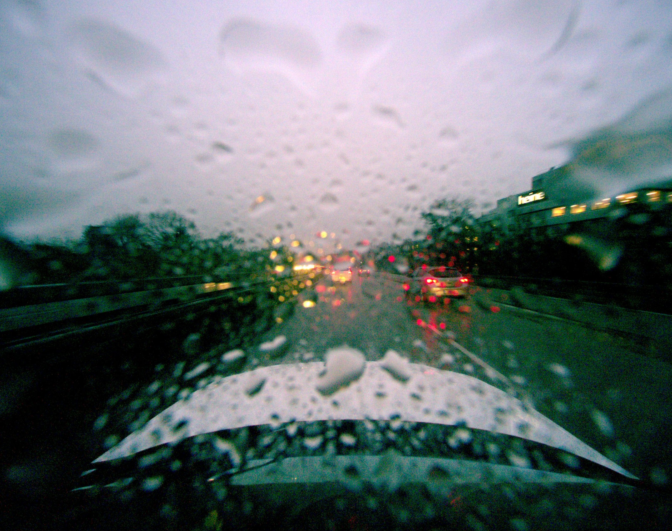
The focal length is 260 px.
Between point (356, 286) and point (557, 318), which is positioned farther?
point (356, 286)

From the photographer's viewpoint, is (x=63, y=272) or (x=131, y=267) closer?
(x=63, y=272)

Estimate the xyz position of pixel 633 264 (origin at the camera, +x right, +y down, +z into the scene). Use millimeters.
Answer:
(30682, -119, 25676)

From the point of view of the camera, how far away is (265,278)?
11.0 meters

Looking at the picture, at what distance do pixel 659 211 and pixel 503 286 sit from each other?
75.1 ft

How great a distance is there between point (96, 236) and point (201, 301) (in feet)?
73.6

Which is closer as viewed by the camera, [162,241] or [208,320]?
[208,320]

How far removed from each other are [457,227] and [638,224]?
19.5 m

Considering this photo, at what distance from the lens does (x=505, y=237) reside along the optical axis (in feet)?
164

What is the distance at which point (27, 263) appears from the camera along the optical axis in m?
22.9

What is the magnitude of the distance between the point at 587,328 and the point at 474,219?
81.9 feet

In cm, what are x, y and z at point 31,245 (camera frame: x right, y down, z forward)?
(-4795, -304, 4124)

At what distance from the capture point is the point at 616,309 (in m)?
8.07

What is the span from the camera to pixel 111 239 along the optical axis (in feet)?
69.5

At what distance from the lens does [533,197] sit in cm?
5623

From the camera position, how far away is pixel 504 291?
13864 millimetres

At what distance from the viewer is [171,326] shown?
14.0 ft

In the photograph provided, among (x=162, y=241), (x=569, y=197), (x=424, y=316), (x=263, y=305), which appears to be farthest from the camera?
(x=162, y=241)

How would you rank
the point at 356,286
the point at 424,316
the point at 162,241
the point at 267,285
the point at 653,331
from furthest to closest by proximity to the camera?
the point at 162,241 > the point at 356,286 > the point at 267,285 > the point at 424,316 > the point at 653,331

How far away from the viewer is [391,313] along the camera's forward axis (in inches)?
316

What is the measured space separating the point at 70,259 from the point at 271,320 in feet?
101

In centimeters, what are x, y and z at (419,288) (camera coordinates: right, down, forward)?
(303, 82, 922)

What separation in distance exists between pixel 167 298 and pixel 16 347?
7.48 feet
